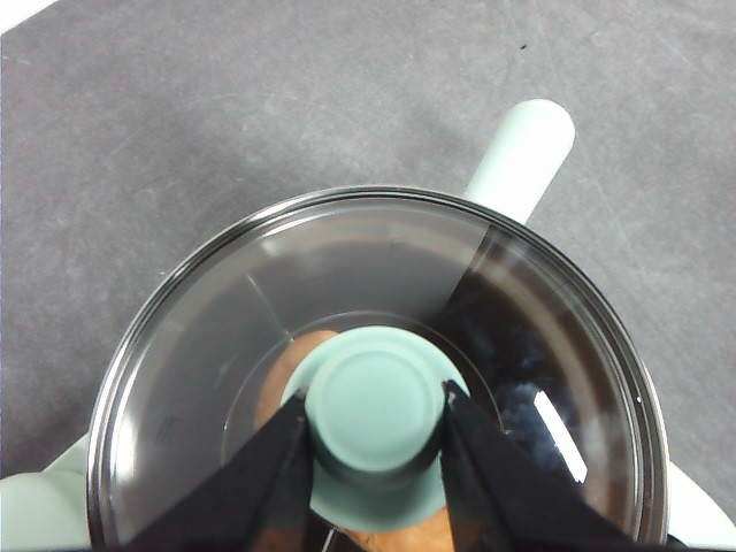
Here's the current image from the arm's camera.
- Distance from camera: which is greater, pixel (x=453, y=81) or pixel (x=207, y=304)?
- pixel (x=453, y=81)
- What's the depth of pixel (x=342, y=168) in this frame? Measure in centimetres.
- approx. 35.4cm
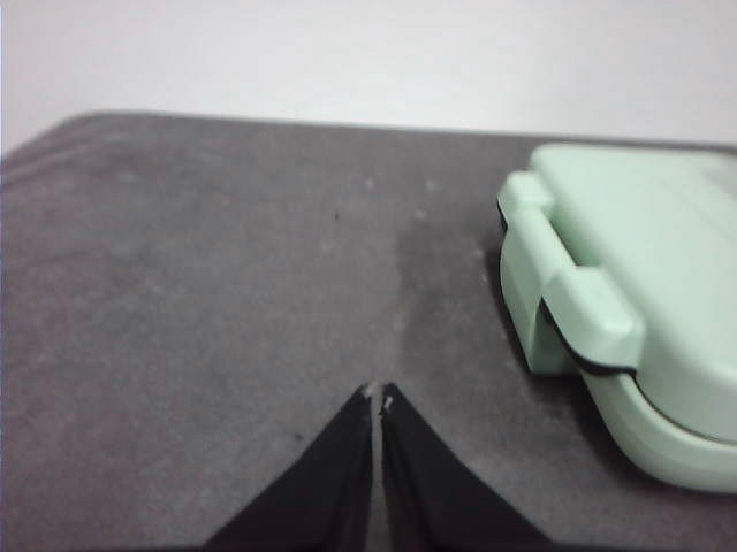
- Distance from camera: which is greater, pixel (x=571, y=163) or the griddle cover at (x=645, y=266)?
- pixel (x=571, y=163)
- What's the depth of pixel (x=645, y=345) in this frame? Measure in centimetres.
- approx. 21.7cm
